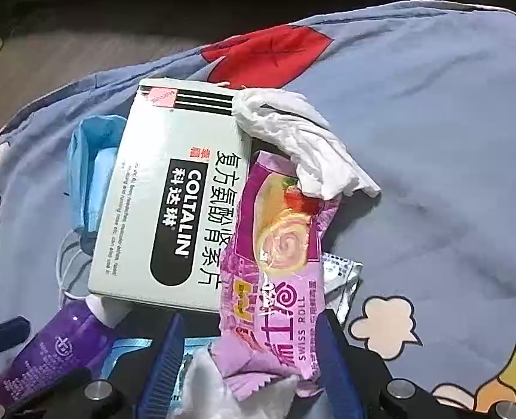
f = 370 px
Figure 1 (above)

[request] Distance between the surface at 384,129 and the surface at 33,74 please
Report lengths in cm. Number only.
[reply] 101.8
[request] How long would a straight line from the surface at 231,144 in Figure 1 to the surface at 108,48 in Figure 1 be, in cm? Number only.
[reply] 75.2
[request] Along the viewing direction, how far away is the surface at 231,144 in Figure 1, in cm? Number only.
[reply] 19.2
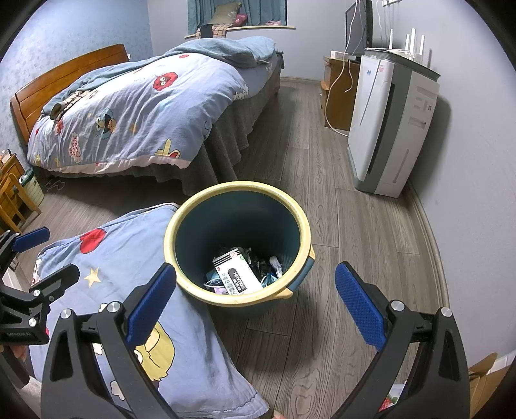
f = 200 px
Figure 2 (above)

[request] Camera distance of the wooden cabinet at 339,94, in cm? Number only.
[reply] 100.6
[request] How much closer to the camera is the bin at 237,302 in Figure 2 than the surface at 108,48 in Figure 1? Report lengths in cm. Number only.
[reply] 51.2
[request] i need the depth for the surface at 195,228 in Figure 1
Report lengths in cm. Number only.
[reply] 17.3
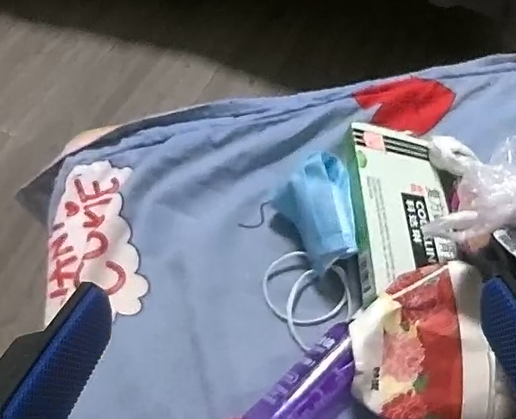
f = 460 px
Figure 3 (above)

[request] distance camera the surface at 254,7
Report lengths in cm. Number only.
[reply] 84.2
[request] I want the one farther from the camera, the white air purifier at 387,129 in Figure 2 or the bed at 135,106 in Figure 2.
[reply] white air purifier
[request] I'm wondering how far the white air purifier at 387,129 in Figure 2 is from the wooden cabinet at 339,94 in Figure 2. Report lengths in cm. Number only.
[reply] 64.0
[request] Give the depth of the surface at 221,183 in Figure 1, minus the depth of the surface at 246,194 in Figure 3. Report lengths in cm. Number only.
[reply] -15.7
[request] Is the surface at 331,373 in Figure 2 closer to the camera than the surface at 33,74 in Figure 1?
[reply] Yes.
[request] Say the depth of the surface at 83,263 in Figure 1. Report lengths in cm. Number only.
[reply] 21.4
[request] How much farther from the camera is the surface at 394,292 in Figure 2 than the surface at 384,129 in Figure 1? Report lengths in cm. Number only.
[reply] 27.1
